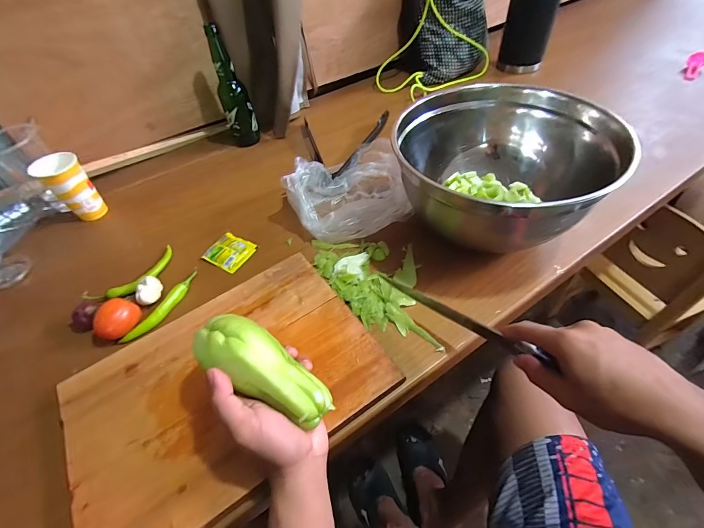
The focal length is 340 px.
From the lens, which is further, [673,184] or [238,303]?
[673,184]

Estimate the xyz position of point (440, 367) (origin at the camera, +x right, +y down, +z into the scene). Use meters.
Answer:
(0.113, 0.132, 0.428)

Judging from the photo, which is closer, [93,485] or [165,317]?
[93,485]

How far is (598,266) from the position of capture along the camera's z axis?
1015mm

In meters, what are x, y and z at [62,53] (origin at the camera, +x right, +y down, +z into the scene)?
(-0.536, -0.390, 0.622)

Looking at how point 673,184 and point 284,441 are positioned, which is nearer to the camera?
point 284,441

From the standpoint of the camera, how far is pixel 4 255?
2.047 feet

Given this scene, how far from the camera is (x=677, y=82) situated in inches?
35.05

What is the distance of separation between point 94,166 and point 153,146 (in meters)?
0.13

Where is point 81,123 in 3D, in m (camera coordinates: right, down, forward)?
(-0.548, -0.284, 0.682)

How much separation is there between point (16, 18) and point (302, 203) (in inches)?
22.54

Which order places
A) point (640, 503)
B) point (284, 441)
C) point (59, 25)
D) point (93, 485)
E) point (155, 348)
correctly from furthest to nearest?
point (640, 503)
point (59, 25)
point (155, 348)
point (93, 485)
point (284, 441)

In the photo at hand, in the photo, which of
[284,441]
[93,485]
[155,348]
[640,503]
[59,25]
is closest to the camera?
[284,441]

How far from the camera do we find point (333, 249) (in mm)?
571

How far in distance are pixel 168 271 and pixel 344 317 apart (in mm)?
322

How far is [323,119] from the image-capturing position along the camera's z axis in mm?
901

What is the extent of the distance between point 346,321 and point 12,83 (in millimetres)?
732

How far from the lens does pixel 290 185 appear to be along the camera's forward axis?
0.56 m

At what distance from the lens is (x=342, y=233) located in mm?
568

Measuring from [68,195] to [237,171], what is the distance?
31.7 centimetres

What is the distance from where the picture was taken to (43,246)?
2.095 feet

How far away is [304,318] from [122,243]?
425mm

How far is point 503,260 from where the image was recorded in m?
0.53
